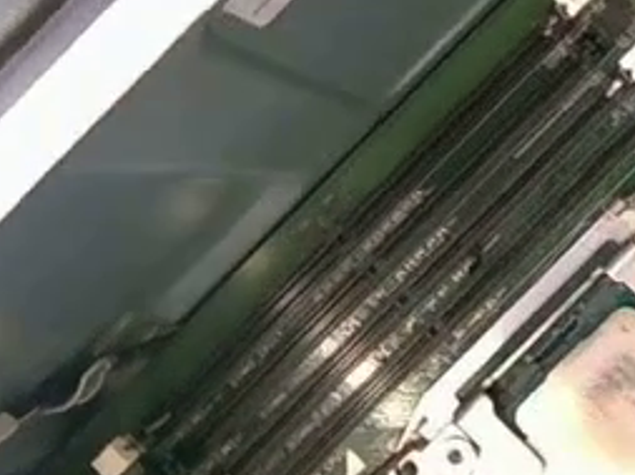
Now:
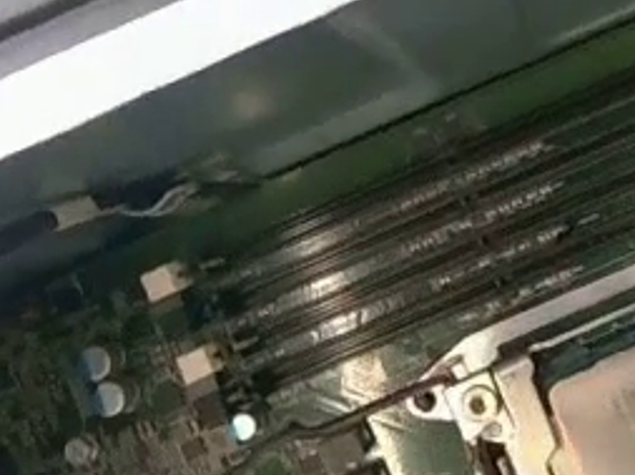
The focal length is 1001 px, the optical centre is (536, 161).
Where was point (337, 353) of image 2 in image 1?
[309, 459]
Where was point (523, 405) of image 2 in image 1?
[497, 440]
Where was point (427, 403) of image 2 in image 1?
[410, 472]
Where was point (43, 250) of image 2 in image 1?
out of view
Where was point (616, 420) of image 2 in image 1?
[587, 420]
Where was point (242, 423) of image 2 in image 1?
out of view
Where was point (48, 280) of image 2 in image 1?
out of view
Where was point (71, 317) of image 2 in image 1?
out of view
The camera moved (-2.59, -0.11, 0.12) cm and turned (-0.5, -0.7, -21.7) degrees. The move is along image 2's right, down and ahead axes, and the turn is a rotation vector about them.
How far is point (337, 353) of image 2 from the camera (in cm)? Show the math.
Match in image 1: (309, 459)
Lens distortion: small
Without the rotation = (309, 459) rotated by (0.5, 0.7, 21.7) degrees = (230, 347)
Shift in x = 230 - 337 = -107 px
Pixels from centre = 230 - 536 = -306 px
Depth = (focal length · move right - pixels from centre · move ahead) / shift = (1001 · (-2.59) - (-306) · 0.12) / (-107) = (-2592.59 - (-36.72)) / (-107) = -2555.87 / (-107) = 23.9 cm
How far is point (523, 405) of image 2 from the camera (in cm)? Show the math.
Match in image 1: (497, 440)
Lens distortion: small
Without the rotation = (497, 440) rotated by (0.5, 0.7, 21.7) degrees = (411, 399)
Shift in x = 411 - 523 = -112 px
Pixels from centre = 411 - 536 = -125 px
Depth = (focal length · move right - pixels from centre · move ahead) / shift = (1001 · (-2.59) - (-125) · 0.12) / (-112) = (-2592.59 - (-15)) / (-112) = -2577.59 / (-112) = 23.0 cm
